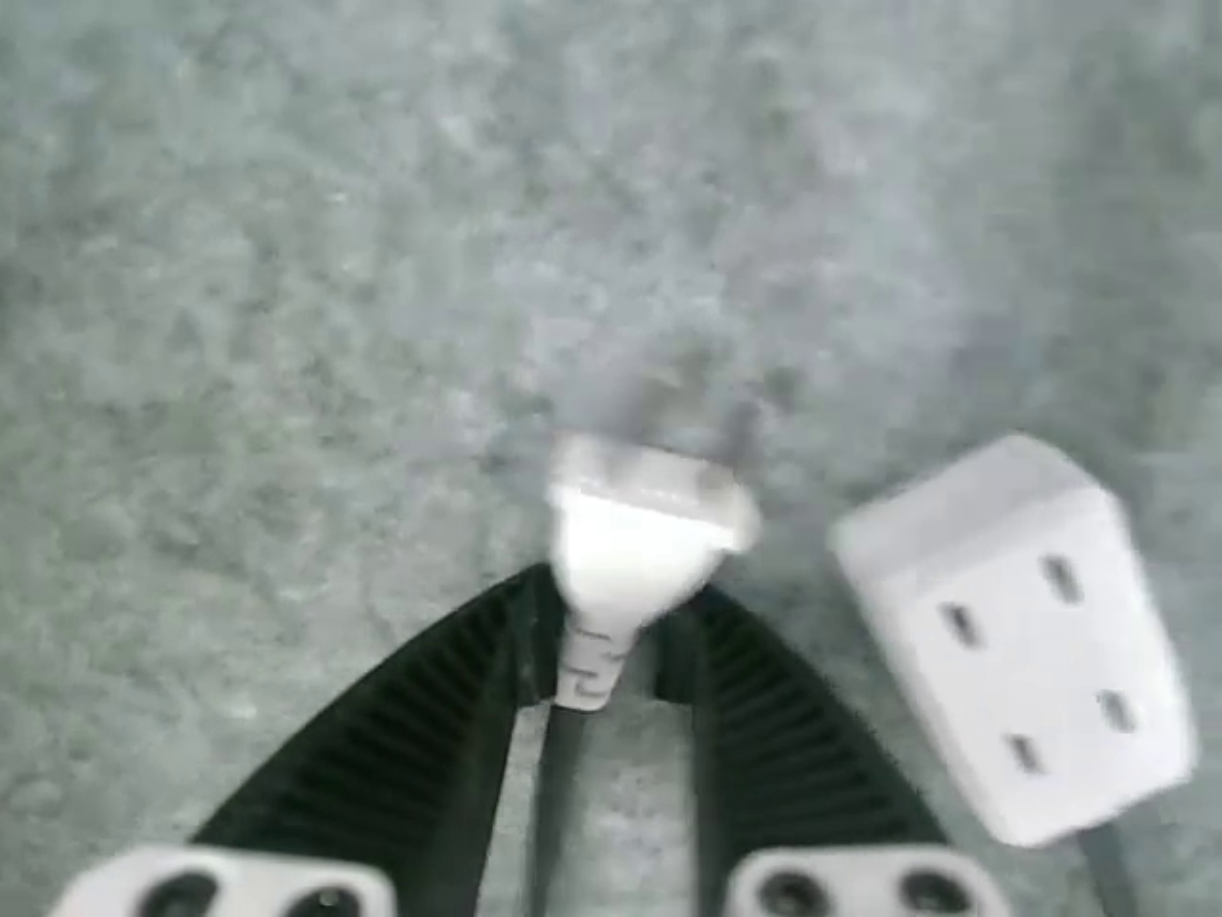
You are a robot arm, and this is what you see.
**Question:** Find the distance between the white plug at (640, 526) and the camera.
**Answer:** About 10 centimetres.

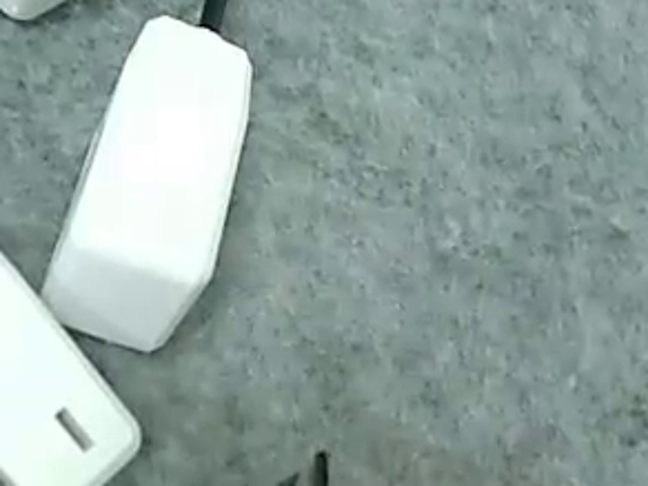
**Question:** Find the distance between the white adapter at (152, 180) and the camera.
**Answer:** About 15 centimetres.

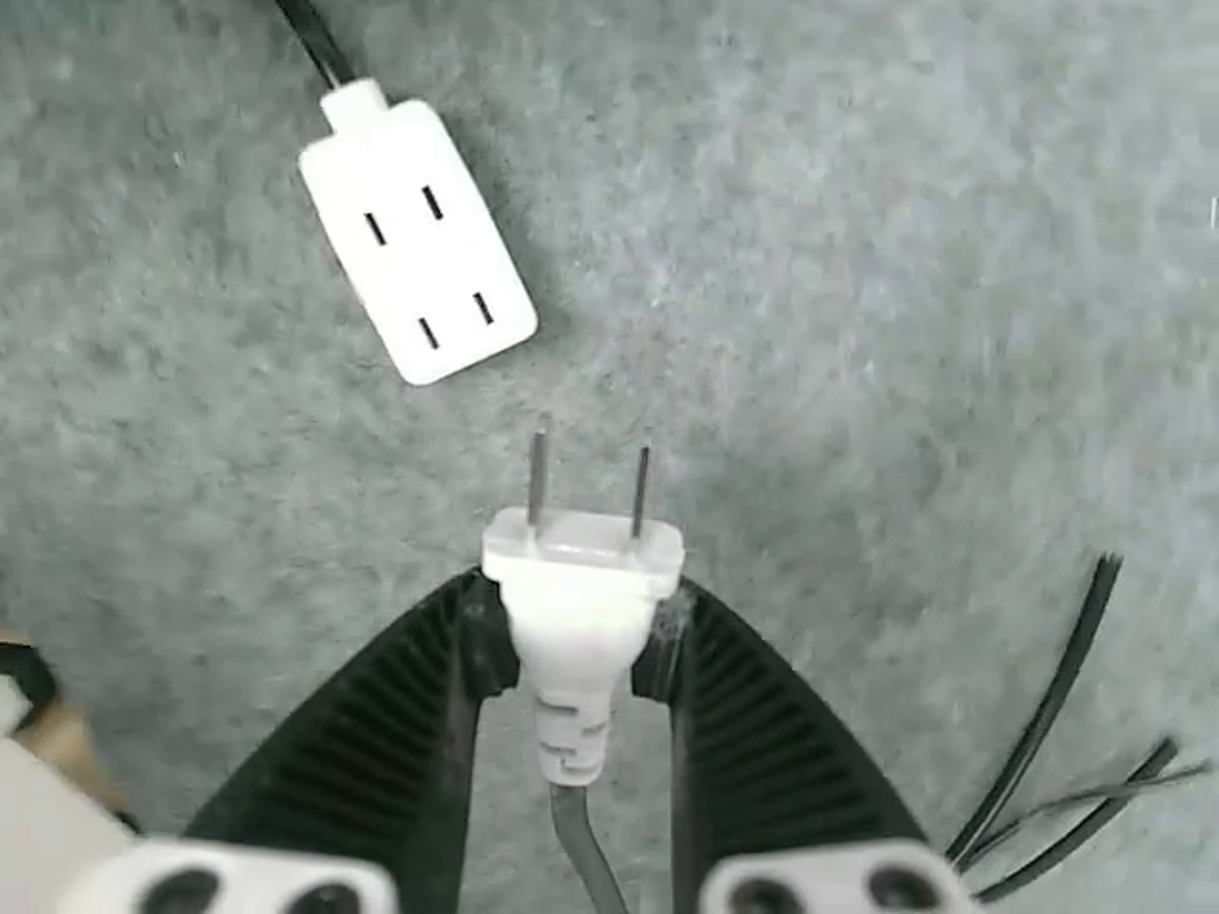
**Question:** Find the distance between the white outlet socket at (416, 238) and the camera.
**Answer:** About 17 centimetres.

